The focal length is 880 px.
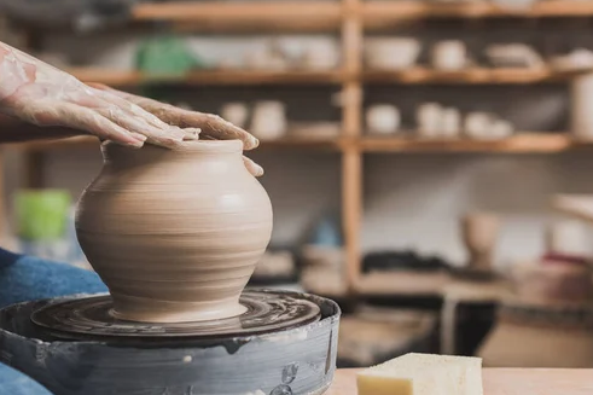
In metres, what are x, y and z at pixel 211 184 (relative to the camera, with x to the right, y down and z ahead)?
(-0.11, -0.02, 1.13)

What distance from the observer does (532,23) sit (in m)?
4.80

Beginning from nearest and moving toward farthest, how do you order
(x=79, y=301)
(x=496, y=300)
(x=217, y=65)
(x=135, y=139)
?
(x=135, y=139) → (x=79, y=301) → (x=496, y=300) → (x=217, y=65)

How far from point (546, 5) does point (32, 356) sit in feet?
12.5

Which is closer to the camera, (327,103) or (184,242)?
(184,242)

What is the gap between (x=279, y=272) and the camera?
4.24 metres

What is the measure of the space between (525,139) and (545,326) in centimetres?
166

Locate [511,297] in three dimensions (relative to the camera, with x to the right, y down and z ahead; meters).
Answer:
(0.78, 0.36, 3.20)

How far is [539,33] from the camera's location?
484 cm

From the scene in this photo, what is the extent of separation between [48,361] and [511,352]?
188cm

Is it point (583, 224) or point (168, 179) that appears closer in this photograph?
point (168, 179)

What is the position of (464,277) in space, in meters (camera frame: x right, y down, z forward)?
(0.82, 0.39, 4.32)

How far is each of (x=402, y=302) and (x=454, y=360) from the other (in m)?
3.21

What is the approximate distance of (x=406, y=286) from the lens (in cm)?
423

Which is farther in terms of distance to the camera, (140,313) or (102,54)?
(102,54)

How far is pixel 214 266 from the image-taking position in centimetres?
113

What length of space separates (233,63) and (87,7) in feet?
2.78

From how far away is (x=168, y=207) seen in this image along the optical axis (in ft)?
3.62

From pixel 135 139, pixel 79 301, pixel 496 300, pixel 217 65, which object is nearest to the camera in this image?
pixel 135 139

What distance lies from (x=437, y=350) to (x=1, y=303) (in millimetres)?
2913

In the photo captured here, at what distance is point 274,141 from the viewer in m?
4.45

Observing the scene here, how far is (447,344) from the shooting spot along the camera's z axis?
3898mm

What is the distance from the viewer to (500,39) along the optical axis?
4.87 m
